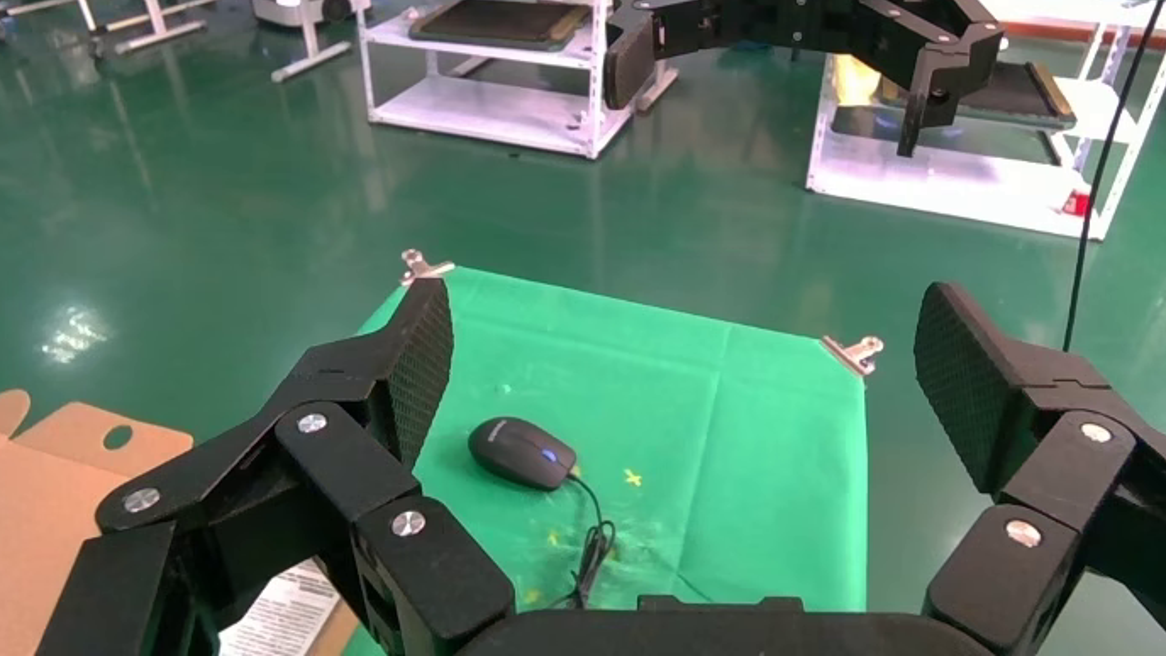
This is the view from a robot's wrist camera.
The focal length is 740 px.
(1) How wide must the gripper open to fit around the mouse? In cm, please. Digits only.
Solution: 5.4
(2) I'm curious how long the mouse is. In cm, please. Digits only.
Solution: 9.5
